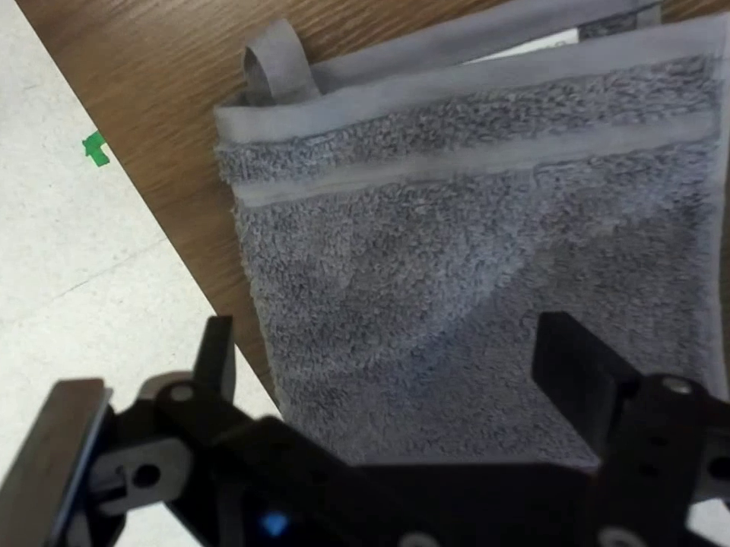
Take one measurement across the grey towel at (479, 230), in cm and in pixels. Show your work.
Actual size ≈ 17.3 cm
Endpoints: (237, 228), (720, 233)
Size in the image = sqrt((720 - 237)^2 + (233 - 228)^2) = 483 px
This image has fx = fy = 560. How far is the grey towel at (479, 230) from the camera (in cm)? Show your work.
Depth = focal length * actual size / size in the image = 560 * 17.3 / 483 = 20.1 cm
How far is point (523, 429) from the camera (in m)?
0.232
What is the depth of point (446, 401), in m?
0.234
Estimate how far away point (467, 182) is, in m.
0.201
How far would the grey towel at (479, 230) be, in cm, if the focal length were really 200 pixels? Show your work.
Depth = focal length * actual size / size in the image = 200 * 17.3 / 483 = 7.2 cm
